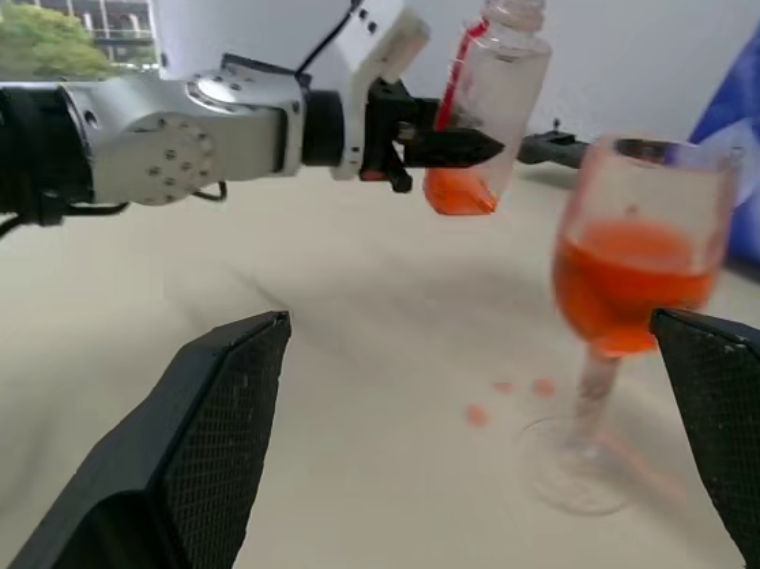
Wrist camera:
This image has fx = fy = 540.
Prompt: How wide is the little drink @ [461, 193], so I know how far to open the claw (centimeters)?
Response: 5.2cm

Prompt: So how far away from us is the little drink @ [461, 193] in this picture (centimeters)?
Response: 42.0cm

